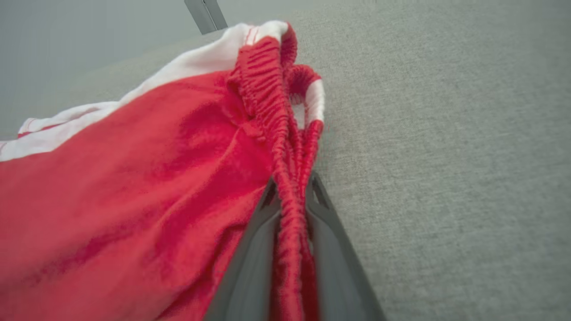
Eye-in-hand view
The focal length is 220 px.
> The spot at pixel (310, 34) is how far from the camera?
198 mm
> So how far is the spot at pixel (508, 182) from the spot at pixel (310, 34)?
178 mm
> So how far away from us is the spot at pixel (508, 182) in this picture?
93 mm
> What is the distance between the spot at pixel (506, 129) and the spot at pixel (354, 90), measured point to point?
81 mm
> Give the depth of the spot at pixel (450, 59) relative to the camera.
141 mm
> Is the spot at pixel (203, 143) in front of the spot at pixel (354, 90), as seen from the camera? Reply YES or NO.
YES
> Next: the spot at pixel (506, 129) or the spot at pixel (491, 240), which is closer to the camera?
the spot at pixel (491, 240)
